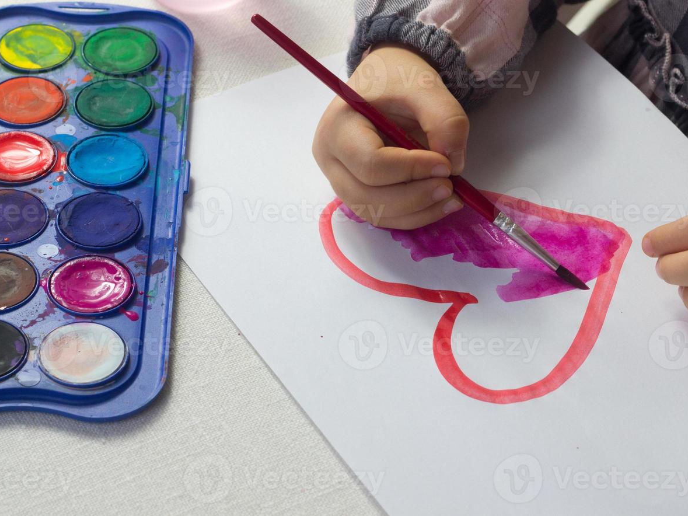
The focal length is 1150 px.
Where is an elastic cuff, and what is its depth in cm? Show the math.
Location: (422, 44)
Endpoints: (359, 24), (482, 97)
Size in pixels = √((482 − 359)² + (97 − 24)²) = 143 px
True size ≈ 5.8 cm
Distance from the camera = focal length × true size / size in pixels = 1150 × 5.8 / 143 = 46.6 cm
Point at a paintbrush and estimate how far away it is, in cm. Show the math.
Location: (411, 145)
Endpoints: (251, 16), (586, 289)
Size in pixels = √((586 − 251)² + (289 − 16)²) = 432 px
True size ≈ 16.4 cm
Distance from the camera = focal length × true size / size in pixels = 1150 × 16.4 / 432 = 43.7 cm
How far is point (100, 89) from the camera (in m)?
0.467
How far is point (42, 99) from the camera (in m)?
0.460
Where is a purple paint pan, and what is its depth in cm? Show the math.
Location: (100, 221)
Endpoints: (58, 221), (140, 221)
Size in pixels = 140 − 58 = 82 px
True size ≈ 3.1 cm
Distance from the camera = focal length × true size / size in pixels = 1150 × 3.1 / 82 = 43.5 cm
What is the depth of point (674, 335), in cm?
42.6
